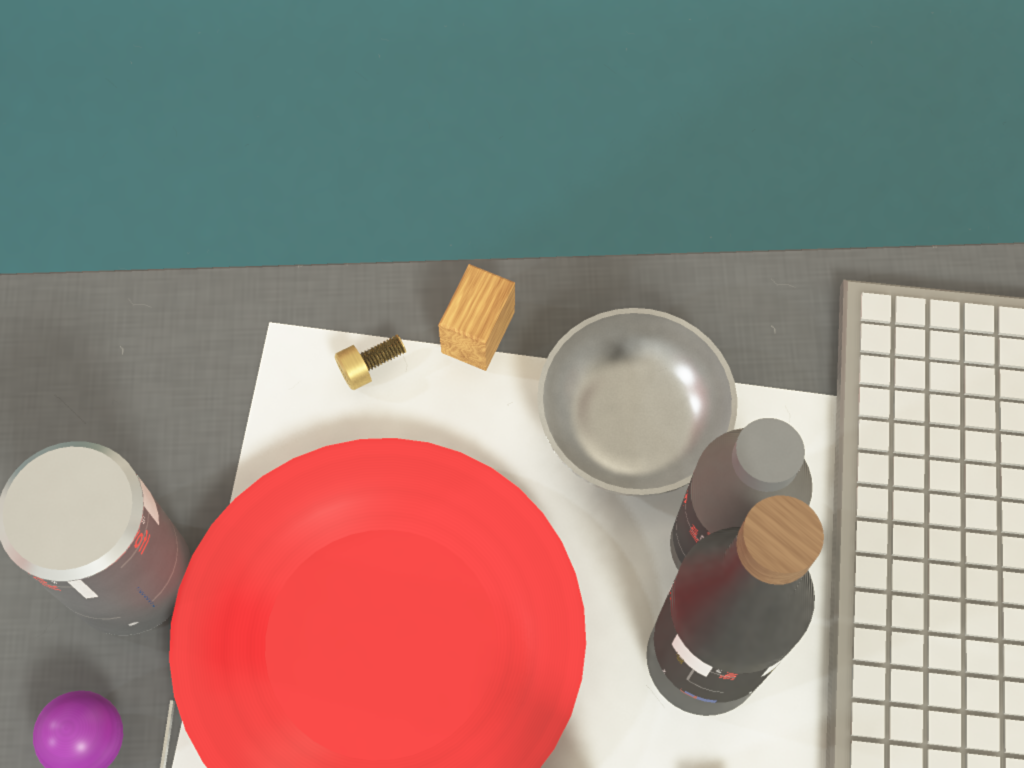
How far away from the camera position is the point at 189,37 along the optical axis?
1.757m

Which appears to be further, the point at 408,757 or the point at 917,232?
the point at 917,232

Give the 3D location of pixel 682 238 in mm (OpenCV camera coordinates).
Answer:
(192, -164, 1661)

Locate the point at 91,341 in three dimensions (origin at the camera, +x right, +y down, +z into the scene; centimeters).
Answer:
(-23.6, -2.4, 82.6)

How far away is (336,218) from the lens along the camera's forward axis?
1.668m

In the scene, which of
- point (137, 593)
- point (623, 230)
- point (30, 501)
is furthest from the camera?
point (623, 230)

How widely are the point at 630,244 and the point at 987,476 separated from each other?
908 mm

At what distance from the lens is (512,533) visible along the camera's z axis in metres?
0.770

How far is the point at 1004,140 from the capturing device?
171.1 cm

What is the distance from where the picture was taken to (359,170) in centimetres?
169.1

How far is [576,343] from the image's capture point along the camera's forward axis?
2.627ft

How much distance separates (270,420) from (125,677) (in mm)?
156

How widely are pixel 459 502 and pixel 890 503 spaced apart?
0.748 ft

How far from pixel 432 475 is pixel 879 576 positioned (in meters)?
0.238

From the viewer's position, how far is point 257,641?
758 millimetres

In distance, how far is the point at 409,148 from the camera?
67.03 inches

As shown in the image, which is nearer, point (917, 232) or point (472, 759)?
point (472, 759)
